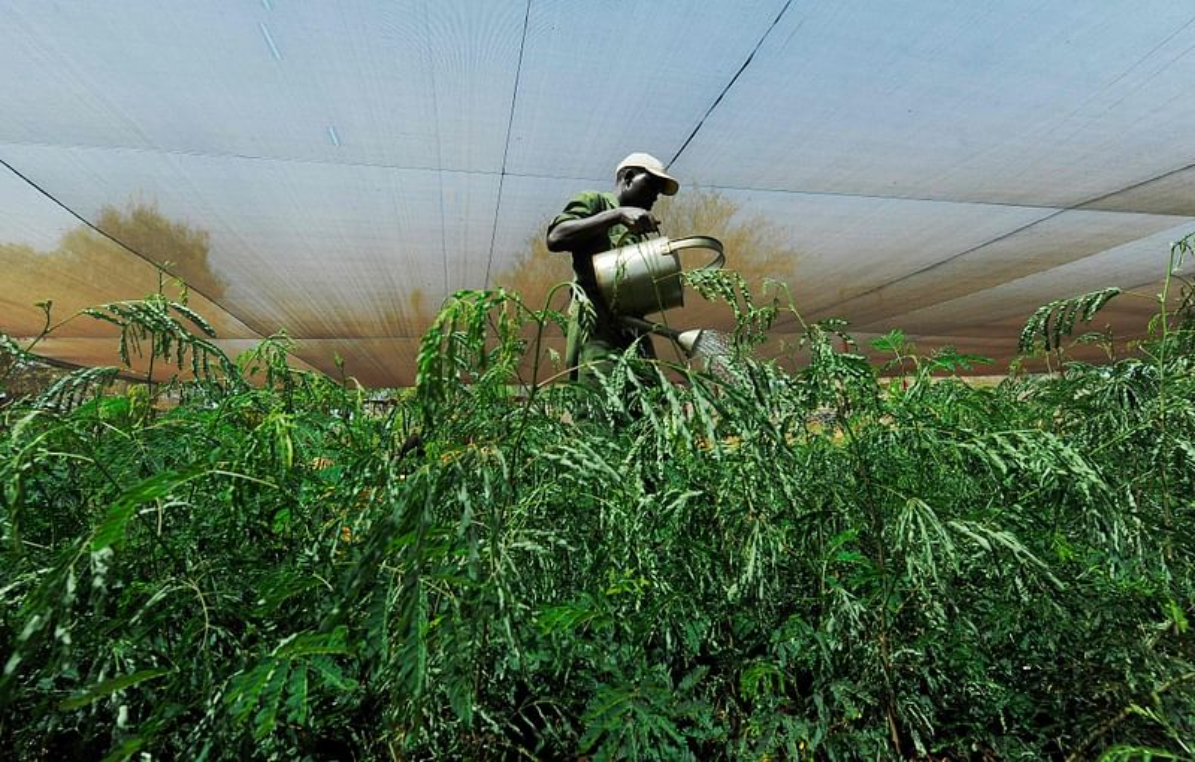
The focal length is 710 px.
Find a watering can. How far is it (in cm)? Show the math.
Location: (649, 274)
Edge pixels: (598, 290), (720, 248)
Span in pixels = √((720 − 598)² + (290 − 248)²) = 129 px
Real span ≈ 48.2 cm
Depth = focal length × real span / span in pixels = 710 × 48.2 / 129 = 265.3 cm
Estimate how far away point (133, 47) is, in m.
3.59
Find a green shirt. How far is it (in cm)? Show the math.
Location: (595, 242)
Edge pixels: (592, 298), (595, 191)
Span in pixels = √((595 − 592)² + (298 − 191)²) = 107 px
Real span ≈ 47.1 cm
Depth = focal length × real span / span in pixels = 710 × 47.1 / 107 = 312.5 cm
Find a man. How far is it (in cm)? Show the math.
Location: (596, 238)
Edge pixels: (581, 378), (632, 154)
Span in pixels = √((632 − 581)² + (378 − 154)²) = 230 px
Real span ≈ 99.9 cm
Depth = focal length × real span / span in pixels = 710 × 99.9 / 230 = 308.4 cm
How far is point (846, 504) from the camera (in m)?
1.68
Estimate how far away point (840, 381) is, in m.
1.63
